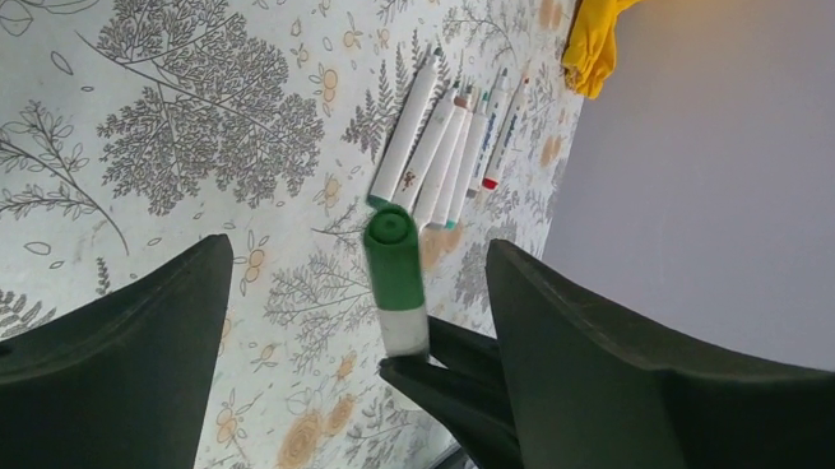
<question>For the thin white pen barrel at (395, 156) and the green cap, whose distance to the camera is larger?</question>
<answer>The thin white pen barrel.</answer>
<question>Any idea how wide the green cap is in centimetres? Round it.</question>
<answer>1 centimeter.</answer>
